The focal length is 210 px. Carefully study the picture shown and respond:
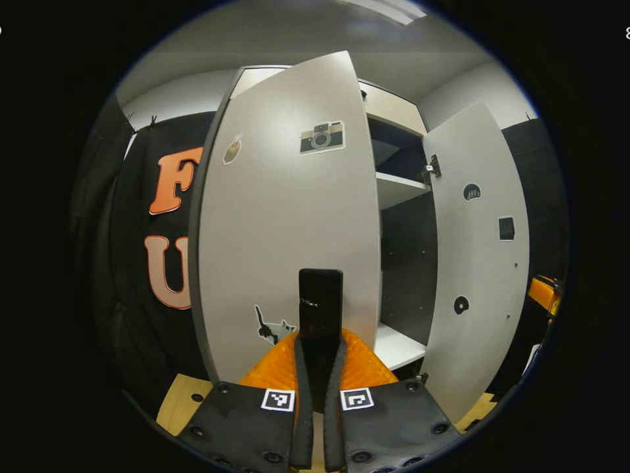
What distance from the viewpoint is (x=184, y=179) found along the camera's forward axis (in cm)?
52.2

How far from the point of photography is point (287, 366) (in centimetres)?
7.8

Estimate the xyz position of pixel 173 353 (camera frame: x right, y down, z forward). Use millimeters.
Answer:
(-501, 464, 501)

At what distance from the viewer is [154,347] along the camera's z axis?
18.77 inches

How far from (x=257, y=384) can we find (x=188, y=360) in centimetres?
75.5

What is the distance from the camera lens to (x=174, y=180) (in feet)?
1.69

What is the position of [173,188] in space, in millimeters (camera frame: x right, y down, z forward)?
(-428, -165, 516)

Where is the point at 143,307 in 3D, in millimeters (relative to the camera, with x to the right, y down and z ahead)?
(-572, 264, 483)

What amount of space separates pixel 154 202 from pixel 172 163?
0.15 meters

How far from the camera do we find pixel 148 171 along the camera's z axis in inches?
19.91

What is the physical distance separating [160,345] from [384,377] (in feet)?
2.63

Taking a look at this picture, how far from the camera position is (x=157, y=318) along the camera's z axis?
49.7cm

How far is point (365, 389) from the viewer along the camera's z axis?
0.05 meters

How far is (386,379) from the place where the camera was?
6.4cm

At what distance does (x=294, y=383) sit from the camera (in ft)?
0.21
